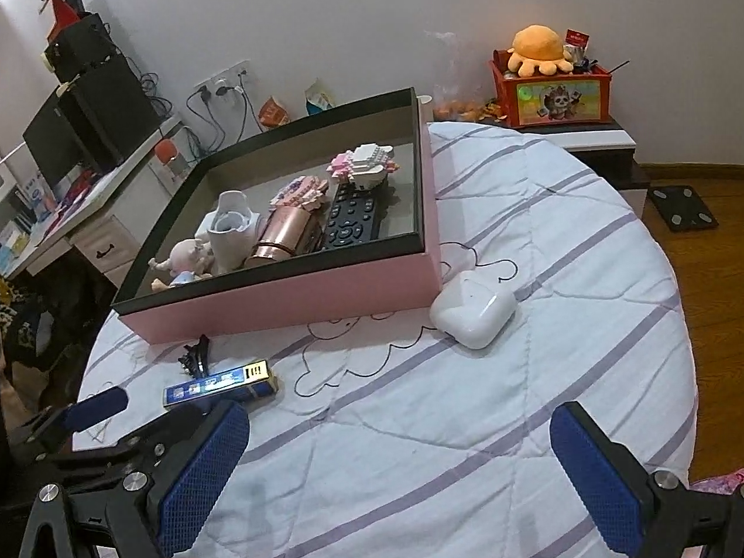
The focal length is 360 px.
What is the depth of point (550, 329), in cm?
19.2
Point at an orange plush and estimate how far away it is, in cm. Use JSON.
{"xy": [538, 50], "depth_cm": 73.6}
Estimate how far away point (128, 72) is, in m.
0.809
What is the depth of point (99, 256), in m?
0.899
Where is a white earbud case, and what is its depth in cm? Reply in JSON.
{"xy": [473, 308], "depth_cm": 19.6}
